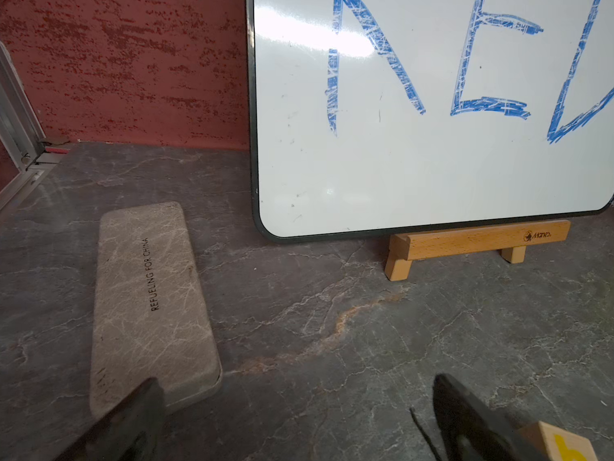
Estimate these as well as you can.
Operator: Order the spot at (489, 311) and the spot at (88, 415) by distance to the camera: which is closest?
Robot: spot at (88, 415)
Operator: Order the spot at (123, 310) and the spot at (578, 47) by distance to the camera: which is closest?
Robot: spot at (123, 310)
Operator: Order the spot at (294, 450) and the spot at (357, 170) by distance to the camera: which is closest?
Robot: spot at (294, 450)
